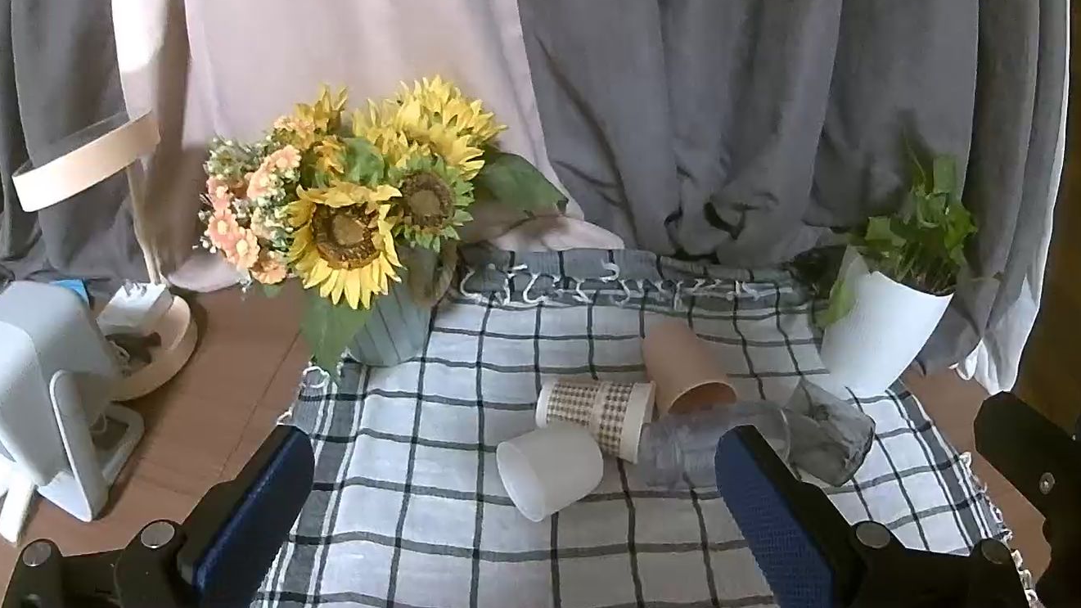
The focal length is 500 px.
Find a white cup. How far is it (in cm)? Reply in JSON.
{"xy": [552, 466], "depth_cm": 35.5}
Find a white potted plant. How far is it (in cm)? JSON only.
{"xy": [894, 288], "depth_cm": 38.5}
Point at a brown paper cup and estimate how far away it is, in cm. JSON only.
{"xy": [689, 380], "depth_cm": 40.7}
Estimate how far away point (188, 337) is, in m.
0.506
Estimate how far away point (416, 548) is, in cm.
34.2
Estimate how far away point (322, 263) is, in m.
0.353
